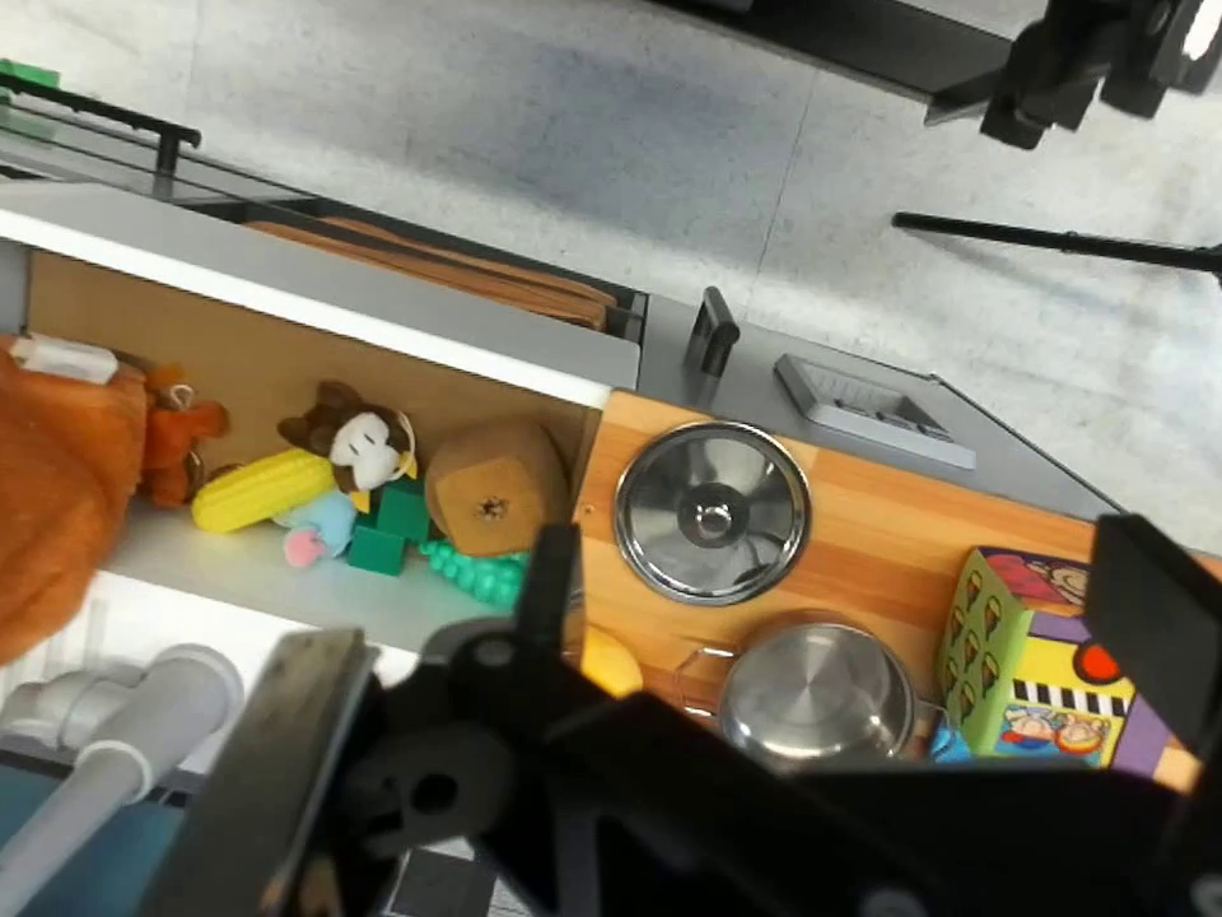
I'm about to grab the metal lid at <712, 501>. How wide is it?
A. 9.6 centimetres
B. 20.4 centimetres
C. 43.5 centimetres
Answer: A.
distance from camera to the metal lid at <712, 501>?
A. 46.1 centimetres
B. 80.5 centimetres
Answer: A.
